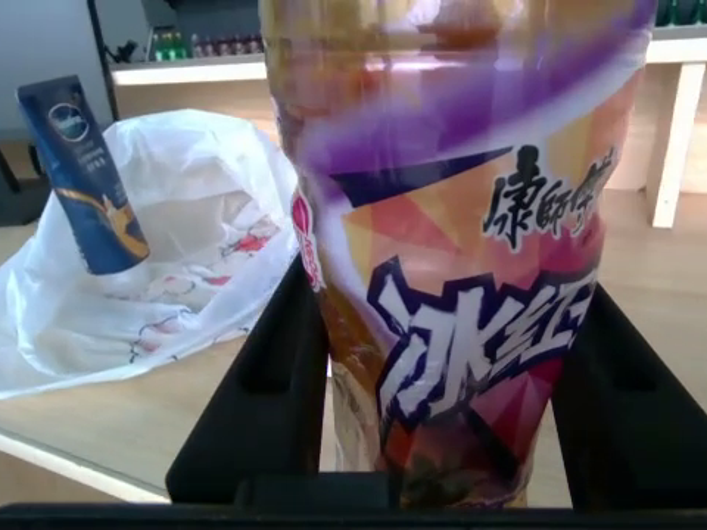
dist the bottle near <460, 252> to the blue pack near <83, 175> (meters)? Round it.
It comes to 0.44 m.
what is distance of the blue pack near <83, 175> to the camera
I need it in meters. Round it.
Somewhere near 0.43 m.
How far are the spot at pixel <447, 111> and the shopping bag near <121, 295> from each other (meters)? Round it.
Estimated: 0.48 m.
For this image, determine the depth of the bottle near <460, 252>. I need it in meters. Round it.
The bottle near <460, 252> sits about 0.07 m away.
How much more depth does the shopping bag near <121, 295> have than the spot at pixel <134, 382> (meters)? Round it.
By about 0.11 m.
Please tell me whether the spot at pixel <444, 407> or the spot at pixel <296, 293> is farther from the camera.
It's the spot at pixel <296, 293>.
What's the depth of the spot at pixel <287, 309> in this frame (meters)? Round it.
Close to 0.10 m.
